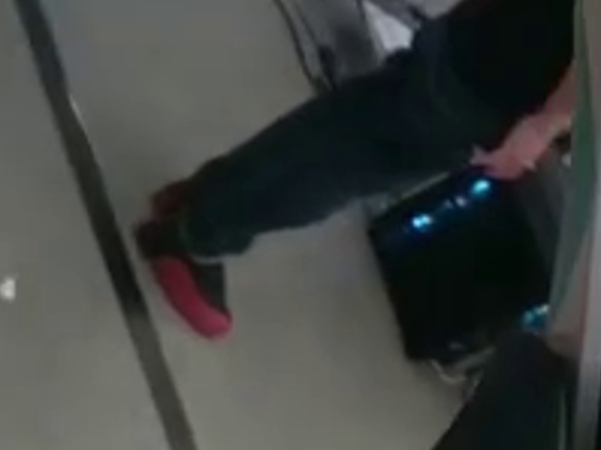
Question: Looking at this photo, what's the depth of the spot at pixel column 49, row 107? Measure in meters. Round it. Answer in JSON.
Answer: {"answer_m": 2.2}

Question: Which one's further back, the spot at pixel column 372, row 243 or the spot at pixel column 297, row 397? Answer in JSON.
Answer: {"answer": "spot at pixel column 372, row 243"}

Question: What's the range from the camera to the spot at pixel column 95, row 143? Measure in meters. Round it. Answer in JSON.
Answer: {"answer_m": 2.2}

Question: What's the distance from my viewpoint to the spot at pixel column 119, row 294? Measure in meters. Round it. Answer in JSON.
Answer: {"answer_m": 2.0}

